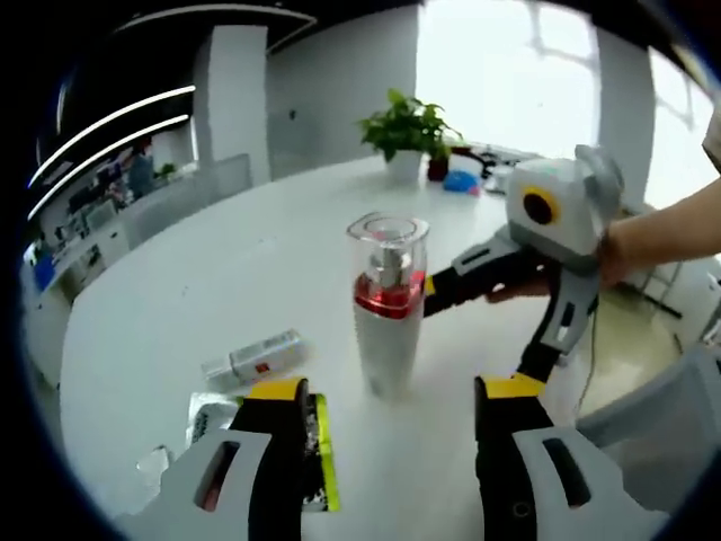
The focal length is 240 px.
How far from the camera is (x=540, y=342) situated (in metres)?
0.12

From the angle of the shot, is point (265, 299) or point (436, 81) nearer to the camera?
point (265, 299)

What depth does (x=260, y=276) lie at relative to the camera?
0.36m

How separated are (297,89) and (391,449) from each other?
3.26 meters

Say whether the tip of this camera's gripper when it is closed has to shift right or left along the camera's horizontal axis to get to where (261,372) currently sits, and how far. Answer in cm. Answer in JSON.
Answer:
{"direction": "left", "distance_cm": 12.2}

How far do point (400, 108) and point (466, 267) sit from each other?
0.84m

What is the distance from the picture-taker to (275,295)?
32.5 centimetres

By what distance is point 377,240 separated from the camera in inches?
4.48

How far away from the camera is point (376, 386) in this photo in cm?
18.3

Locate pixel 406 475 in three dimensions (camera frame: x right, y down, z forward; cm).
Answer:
(1.9, 16.0, 14.4)

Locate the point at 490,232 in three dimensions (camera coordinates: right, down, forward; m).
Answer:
(0.246, -0.102, 0.504)

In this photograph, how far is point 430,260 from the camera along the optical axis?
15.84 inches

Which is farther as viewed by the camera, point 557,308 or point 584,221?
point 557,308

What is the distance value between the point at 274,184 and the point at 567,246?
41.96 inches

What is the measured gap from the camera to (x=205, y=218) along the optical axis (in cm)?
63.5

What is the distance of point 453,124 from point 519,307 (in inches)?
82.91

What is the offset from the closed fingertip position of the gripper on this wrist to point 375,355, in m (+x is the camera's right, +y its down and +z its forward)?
(-0.002, 0.002, 0.031)

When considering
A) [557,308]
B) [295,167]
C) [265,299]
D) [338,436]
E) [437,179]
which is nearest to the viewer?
[557,308]

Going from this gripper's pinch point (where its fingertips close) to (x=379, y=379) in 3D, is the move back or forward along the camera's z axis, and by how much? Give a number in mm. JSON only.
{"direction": "forward", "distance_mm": 50}

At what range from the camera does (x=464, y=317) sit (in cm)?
29.4

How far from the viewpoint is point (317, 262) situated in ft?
1.31

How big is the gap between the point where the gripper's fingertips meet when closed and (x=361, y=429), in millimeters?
102

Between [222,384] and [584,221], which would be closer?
[584,221]

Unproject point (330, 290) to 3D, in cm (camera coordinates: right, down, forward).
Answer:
(-7.5, 1.8, 33.8)

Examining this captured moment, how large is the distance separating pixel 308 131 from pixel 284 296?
2.83 meters

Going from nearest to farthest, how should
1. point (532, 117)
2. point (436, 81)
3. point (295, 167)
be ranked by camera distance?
1. point (532, 117)
2. point (436, 81)
3. point (295, 167)

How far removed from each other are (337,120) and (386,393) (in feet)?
9.09
